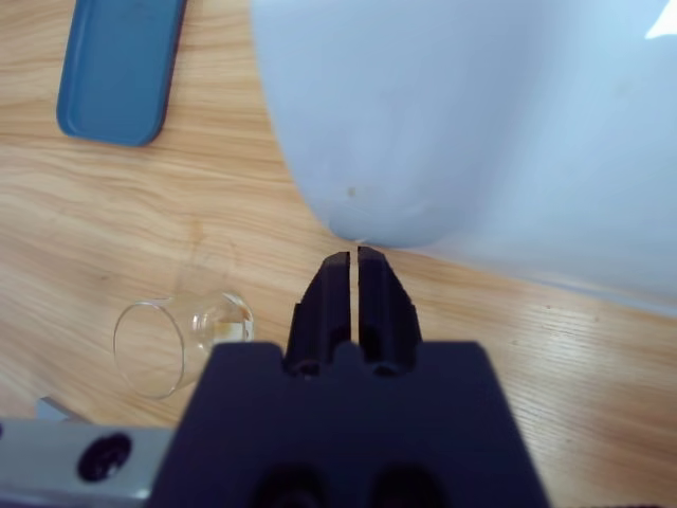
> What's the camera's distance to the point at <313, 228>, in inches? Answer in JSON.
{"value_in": 10.7}
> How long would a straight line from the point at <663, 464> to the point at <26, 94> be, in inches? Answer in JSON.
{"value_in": 30.0}
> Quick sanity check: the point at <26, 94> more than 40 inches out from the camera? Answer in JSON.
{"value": false}
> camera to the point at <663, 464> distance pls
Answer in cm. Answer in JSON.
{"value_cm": 19.6}
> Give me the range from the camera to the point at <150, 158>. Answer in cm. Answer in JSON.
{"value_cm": 32.9}
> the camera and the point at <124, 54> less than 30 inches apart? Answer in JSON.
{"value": true}
